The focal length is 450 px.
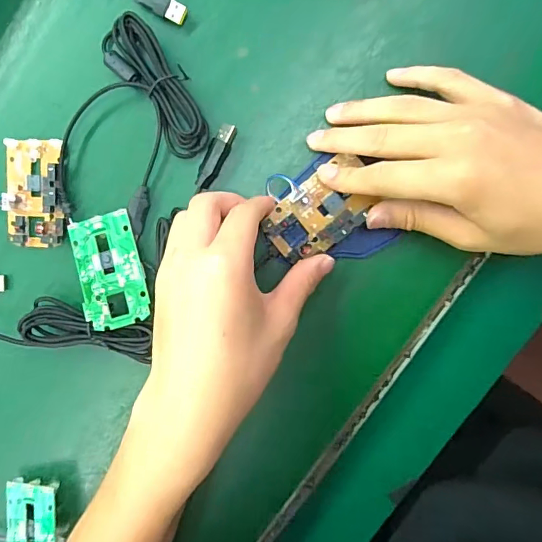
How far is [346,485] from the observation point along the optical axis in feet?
1.126

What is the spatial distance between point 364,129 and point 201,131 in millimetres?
108

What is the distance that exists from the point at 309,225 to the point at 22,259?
0.707 ft

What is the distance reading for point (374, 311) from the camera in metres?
0.325

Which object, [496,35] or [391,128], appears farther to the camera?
[496,35]

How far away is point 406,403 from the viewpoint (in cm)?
33.1

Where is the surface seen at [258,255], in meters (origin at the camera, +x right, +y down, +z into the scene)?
(-0.010, -0.012, 0.313)

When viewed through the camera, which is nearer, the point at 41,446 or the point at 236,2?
the point at 236,2

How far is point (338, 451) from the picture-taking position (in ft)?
1.119

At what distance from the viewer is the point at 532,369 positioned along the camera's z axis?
0.688 meters

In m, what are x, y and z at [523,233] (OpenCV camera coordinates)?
(0.131, -0.022, 0.253)

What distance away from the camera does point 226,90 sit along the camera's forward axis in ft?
0.992

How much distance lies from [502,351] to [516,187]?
0.414 feet

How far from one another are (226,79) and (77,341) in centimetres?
21.8

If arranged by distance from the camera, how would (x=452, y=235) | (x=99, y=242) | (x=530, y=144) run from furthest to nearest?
(x=99, y=242) > (x=452, y=235) > (x=530, y=144)

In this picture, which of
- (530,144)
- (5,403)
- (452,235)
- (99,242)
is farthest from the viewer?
(5,403)

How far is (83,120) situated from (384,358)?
0.272m

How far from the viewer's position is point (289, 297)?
269mm

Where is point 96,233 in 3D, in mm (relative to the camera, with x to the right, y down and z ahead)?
(-124, -28, 303)

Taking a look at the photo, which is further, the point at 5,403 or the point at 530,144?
the point at 5,403

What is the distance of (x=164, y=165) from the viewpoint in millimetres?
309

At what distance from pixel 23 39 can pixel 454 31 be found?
0.310 meters

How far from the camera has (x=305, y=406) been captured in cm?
33.9
